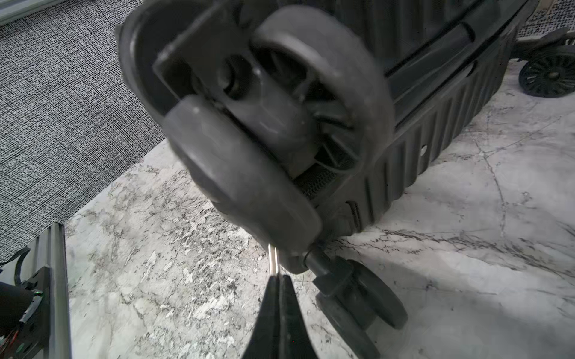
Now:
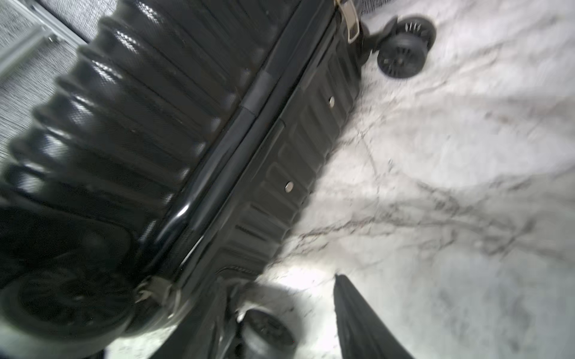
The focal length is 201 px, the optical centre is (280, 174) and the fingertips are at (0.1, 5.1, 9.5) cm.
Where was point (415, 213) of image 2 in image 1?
[560, 259]
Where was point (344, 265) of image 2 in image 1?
[442, 281]
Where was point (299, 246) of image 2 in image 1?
[379, 240]
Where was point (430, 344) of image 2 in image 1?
out of view
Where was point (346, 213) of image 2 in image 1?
[452, 228]
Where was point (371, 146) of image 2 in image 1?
[498, 170]
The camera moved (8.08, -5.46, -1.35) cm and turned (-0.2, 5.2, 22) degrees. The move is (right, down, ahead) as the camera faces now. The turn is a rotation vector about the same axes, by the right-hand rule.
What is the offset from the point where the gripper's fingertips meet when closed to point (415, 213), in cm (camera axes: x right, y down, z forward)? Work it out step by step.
Match in image 1: (560, 259)
Lens distortion: small
With the camera's turn undone = (560, 259) rotated by (0.2, -5.2, -22) degrees = (522, 153)
Shift in x = 522 − 415 = 107 px
Pixels from centre = 522 − 280 = 242 px
Depth = (focal length × move right − pixels from centre × move ahead) / shift = (201 × 8.08 − 242 × (-1.35)) / 107 = (1624.08 − (-326.7)) / 107 = 1950.78 / 107 = 18.2 cm
Right of the camera ≈ 12.2 cm
Down from the camera ≈ 3.3 cm
Offset = (right, down, depth) − fingertips = (12.2, 3.3, 18.2) − (0.1, 5.1, 9.5) = (12.1, -1.8, 8.7) cm
Between the fingers? no
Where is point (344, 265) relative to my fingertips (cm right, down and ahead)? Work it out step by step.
Match in image 1: (442, 281)
Lens distortion: small
With the camera's turn undone = (442, 281) rotated by (0.2, -5.2, -22) degrees = (439, 212)
Shift in x = 439 − 344 = 95 px
Pixels from centre = 439 − 280 = 159 px
Depth = (focal length × move right − pixels from centre × move ahead) / shift = (201 × 8.08 − 159 × (-1.35)) / 95 = (1624.08 − (-214.65)) / 95 = 1838.73 / 95 = 19.4 cm
Right of the camera ≈ 6.2 cm
Down from the camera ≈ 8.2 cm
Offset = (right, down, depth) − fingertips = (6.2, 8.2, 19.4) − (0.1, 5.1, 9.5) = (6.1, 3.1, 9.9) cm
Between the fingers? no
